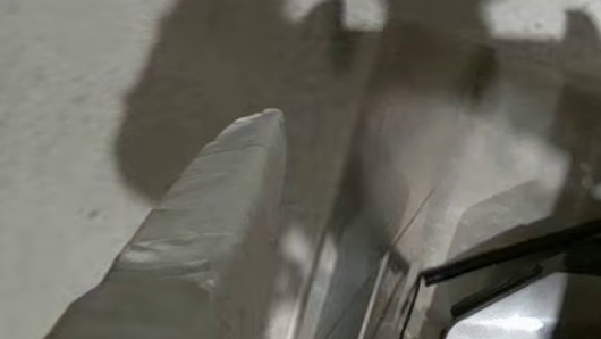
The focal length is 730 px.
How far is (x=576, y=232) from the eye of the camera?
0.844ft

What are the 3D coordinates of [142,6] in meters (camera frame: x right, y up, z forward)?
(-0.054, 0.058, 0.273)

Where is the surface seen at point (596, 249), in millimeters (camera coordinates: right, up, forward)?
(109, -29, 257)

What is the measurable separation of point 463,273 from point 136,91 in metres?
0.139

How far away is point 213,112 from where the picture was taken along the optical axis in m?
0.273

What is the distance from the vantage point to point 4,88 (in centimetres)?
29.5

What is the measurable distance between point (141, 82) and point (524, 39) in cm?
13.9

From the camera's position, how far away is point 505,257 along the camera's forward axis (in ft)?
0.867

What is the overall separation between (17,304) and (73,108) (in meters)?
0.086

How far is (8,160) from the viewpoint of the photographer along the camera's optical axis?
301 millimetres

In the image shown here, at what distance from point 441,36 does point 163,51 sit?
0.100 m

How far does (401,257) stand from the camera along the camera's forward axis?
0.279 metres

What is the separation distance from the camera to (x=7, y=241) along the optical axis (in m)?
0.309

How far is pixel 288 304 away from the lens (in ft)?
0.941

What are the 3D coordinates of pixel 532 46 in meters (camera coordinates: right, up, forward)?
(0.081, 0.043, 0.246)

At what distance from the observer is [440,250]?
0.275m
